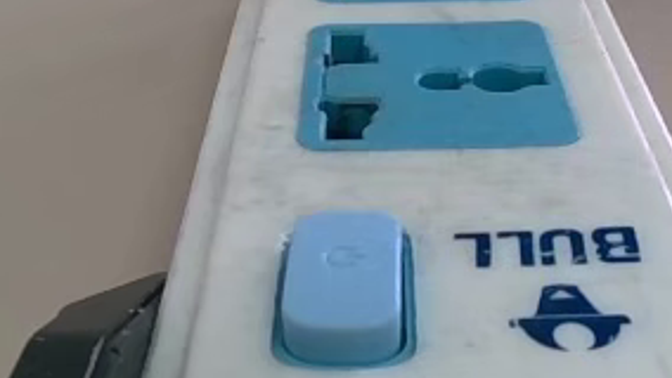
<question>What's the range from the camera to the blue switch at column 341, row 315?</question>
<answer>It's about 8.0 centimetres away.</answer>
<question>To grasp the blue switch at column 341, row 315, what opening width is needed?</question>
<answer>About 1.1 centimetres.</answer>
